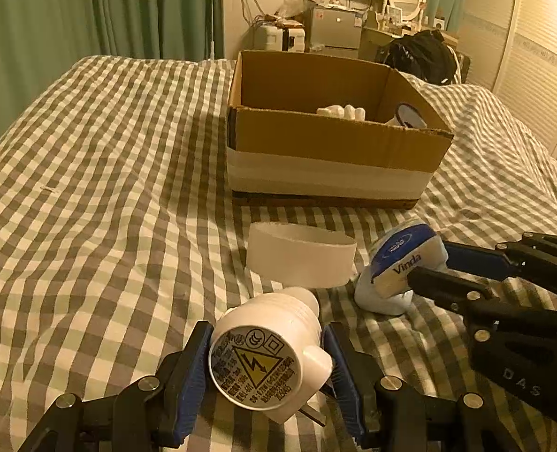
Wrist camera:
the point at (49, 377) depth value (metres) ... 0.082
the point at (454, 184) behind the point at (102, 120) (depth) (metres) ... 0.055
farther one between the point at (426, 265) and the point at (174, 135) ... point at (174, 135)
more distant of the point at (354, 223) / the point at (181, 91) ... point at (181, 91)
